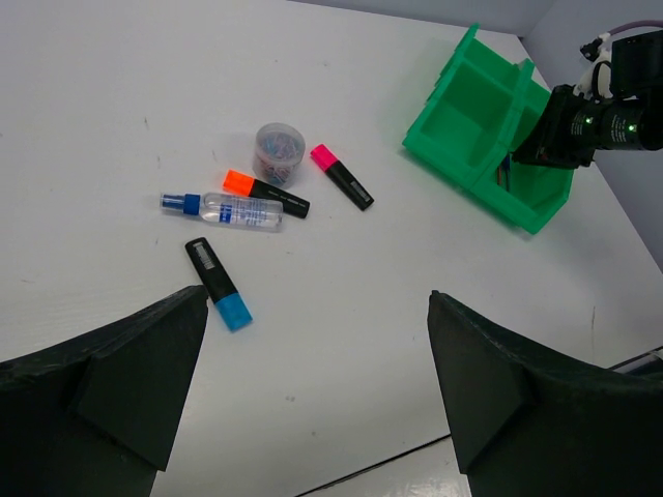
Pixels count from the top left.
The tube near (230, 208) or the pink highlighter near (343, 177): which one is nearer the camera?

The tube is nearer.

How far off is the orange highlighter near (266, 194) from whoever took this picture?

Roughly 47.7 cm from the viewpoint.

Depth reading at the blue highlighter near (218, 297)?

I'd say 40.6 cm.

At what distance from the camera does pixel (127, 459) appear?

It's roughly 9.4 cm from the lens.

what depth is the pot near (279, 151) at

About 46.4 cm.

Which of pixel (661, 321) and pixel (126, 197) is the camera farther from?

That's pixel (661, 321).

